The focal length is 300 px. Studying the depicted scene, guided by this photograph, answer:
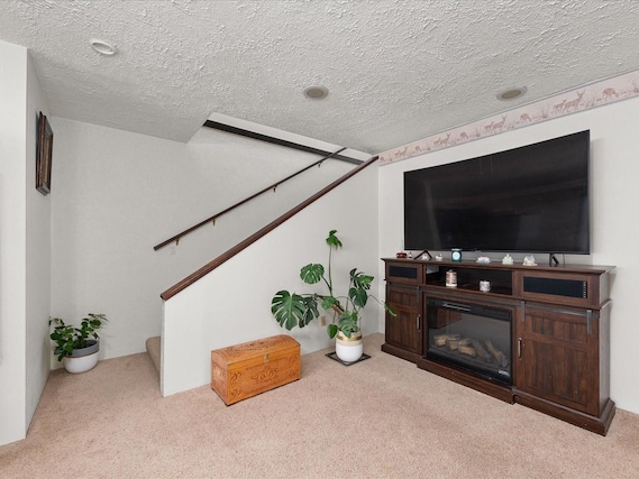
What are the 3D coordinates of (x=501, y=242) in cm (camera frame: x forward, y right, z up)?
(249, 152, -3)

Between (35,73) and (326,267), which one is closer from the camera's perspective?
(35,73)

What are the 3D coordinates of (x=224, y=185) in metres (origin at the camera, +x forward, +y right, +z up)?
(3.70, -1.18, 0.67)

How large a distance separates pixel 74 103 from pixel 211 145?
1.32 meters

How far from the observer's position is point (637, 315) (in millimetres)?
2037

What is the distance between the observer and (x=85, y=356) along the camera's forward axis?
268cm

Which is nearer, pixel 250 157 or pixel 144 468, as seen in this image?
pixel 144 468

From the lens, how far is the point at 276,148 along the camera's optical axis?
13.2 feet

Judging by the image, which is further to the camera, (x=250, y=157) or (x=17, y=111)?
(x=250, y=157)

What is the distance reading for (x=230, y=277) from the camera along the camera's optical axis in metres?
2.62

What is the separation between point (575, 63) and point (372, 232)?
2.33 metres

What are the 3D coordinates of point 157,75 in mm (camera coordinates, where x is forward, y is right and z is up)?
(2113, -1146, 1164)

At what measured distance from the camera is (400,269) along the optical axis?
3022 millimetres

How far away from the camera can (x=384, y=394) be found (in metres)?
2.32

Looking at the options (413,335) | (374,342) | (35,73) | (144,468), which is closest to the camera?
(144,468)

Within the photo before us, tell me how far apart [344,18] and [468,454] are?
97.1 inches

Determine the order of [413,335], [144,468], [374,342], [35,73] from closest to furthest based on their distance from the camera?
[144,468], [35,73], [413,335], [374,342]

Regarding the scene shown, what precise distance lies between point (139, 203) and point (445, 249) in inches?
126

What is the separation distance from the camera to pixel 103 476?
4.97ft

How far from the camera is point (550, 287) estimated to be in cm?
203

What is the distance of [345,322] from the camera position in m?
2.83

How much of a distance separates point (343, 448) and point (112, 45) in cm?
273

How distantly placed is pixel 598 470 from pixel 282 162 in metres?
3.93
